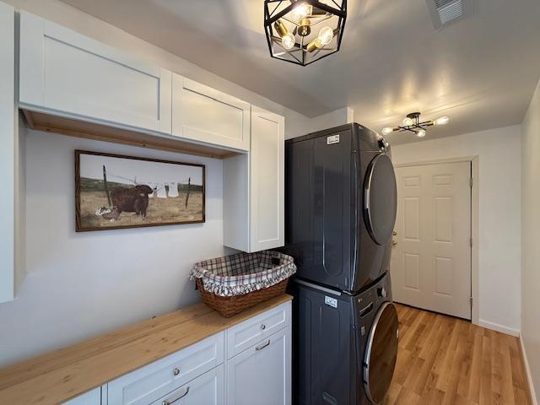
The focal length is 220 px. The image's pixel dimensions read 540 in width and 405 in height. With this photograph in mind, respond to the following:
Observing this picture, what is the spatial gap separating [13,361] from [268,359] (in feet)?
3.80

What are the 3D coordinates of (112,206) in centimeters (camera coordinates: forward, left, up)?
(113, 80, -2)

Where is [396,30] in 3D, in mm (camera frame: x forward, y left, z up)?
(1114, -632, 861)

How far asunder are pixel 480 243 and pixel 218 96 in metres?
3.35

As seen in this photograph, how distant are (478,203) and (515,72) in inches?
69.3

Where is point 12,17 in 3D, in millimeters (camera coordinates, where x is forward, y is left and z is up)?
(691, 801, 576)

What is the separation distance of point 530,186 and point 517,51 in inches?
48.3

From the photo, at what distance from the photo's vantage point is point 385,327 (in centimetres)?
150

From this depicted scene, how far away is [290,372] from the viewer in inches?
58.2

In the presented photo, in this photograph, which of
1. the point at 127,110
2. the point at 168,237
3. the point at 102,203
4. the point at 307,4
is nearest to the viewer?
the point at 307,4

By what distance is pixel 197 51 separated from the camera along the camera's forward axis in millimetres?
1306

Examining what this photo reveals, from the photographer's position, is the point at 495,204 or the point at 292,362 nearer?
the point at 292,362

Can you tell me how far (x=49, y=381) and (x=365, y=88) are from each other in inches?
90.6

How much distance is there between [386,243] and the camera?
1.57 meters

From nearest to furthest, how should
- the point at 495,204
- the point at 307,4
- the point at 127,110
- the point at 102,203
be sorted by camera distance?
1. the point at 307,4
2. the point at 127,110
3. the point at 102,203
4. the point at 495,204

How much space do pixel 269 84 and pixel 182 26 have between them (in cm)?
69

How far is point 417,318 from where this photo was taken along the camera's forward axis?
288 cm

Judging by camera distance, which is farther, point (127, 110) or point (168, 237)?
point (168, 237)

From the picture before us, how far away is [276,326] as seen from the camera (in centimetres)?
139

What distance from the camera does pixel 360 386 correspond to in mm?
1298

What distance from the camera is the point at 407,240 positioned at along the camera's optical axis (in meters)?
3.19

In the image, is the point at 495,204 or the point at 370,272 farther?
the point at 495,204

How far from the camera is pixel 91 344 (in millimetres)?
993
